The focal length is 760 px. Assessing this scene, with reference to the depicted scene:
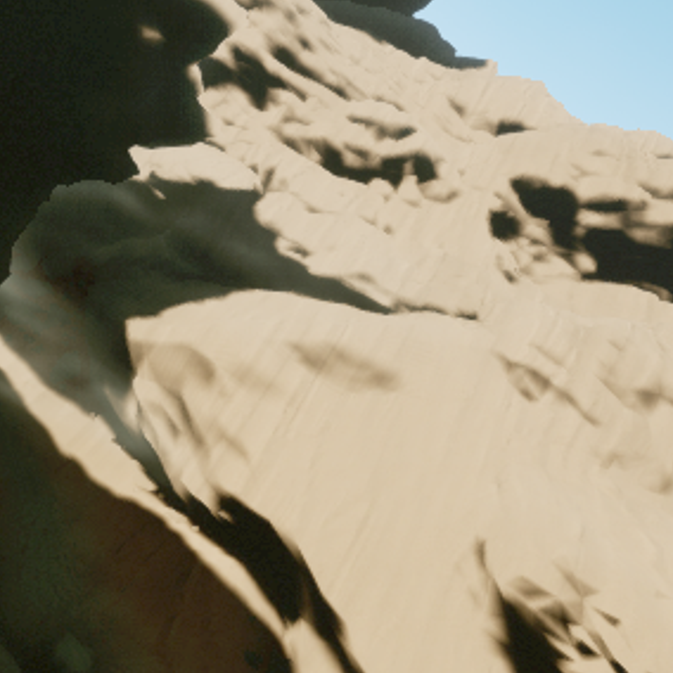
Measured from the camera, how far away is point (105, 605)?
25.2m

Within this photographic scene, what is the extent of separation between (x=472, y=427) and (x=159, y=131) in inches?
613

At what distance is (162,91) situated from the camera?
22.5 metres

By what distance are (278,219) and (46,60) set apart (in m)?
19.6

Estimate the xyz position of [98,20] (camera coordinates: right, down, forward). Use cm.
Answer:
(-633, -847, 1873)

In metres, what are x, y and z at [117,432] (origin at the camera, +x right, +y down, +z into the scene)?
(-9.86, 4.24, 33.14)

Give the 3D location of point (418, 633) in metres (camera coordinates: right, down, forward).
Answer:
(2.13, 8.74, 24.75)

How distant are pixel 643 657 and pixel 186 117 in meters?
19.9

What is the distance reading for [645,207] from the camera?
1778 inches

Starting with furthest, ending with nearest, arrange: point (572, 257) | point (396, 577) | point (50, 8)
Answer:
1. point (572, 257)
2. point (396, 577)
3. point (50, 8)

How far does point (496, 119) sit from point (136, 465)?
36.3 m

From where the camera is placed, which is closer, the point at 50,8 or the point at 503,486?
the point at 50,8

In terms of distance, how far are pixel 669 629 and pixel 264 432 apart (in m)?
13.5

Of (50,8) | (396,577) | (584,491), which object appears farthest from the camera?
(584,491)

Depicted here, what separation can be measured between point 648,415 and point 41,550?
72.9ft

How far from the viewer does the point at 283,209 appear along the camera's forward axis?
3829 centimetres

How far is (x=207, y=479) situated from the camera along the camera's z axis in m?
29.8

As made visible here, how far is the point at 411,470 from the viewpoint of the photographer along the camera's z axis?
28.4m

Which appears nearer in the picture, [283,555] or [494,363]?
[283,555]

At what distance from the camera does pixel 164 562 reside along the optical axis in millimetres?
27846

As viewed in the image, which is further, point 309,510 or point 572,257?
point 572,257

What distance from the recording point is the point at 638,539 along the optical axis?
25864 mm

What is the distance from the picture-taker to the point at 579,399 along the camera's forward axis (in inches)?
1207
